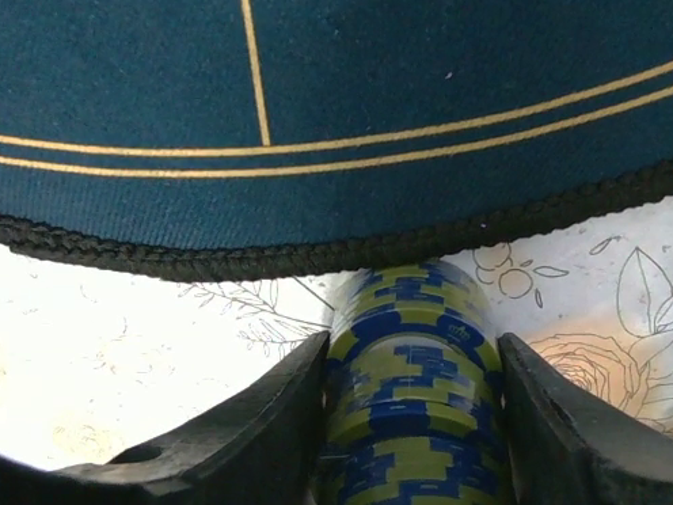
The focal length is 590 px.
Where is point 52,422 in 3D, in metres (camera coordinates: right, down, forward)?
(-0.082, 0.050, 0.180)

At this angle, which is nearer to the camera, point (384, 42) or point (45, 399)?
point (384, 42)

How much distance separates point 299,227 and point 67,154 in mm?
51

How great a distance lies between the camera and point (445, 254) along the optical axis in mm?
134

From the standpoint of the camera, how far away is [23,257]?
0.155m

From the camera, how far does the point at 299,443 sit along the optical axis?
10.6 cm

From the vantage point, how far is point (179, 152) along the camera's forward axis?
13.0 cm

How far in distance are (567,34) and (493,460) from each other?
0.266ft

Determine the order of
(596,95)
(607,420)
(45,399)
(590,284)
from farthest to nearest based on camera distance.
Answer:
(45,399), (590,284), (596,95), (607,420)

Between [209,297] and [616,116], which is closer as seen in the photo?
[616,116]

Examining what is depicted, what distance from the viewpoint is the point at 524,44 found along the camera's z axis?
0.109m

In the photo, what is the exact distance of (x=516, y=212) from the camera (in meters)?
0.125

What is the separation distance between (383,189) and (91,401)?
10.7 centimetres

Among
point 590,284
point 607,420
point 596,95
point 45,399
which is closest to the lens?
point 607,420

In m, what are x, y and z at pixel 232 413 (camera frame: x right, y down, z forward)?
(-0.016, 0.025, 0.094)

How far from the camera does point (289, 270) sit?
14.1 cm

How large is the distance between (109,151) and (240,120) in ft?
0.098

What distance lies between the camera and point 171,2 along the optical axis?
0.117 m

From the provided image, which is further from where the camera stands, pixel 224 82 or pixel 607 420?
pixel 224 82

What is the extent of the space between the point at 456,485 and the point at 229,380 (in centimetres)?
8.5

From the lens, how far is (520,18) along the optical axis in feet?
0.353

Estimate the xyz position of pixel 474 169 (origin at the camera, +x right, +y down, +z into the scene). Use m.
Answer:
(0.029, -0.018, 0.122)

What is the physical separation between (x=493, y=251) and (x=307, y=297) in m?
0.047
